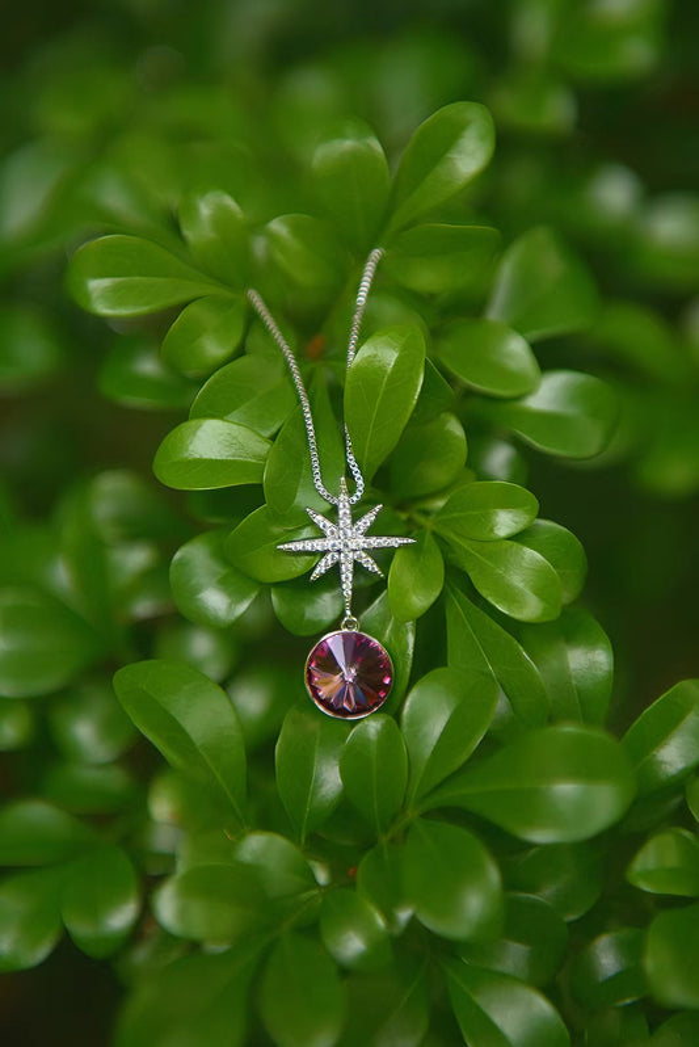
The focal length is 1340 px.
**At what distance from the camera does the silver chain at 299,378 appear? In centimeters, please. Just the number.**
20.5

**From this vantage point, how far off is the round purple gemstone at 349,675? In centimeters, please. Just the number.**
19.7

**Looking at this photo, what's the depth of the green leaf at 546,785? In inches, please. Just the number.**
6.8

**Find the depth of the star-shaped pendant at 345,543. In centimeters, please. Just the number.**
20.3

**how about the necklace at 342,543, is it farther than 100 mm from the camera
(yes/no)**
yes

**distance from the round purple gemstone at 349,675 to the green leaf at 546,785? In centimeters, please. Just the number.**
3.7

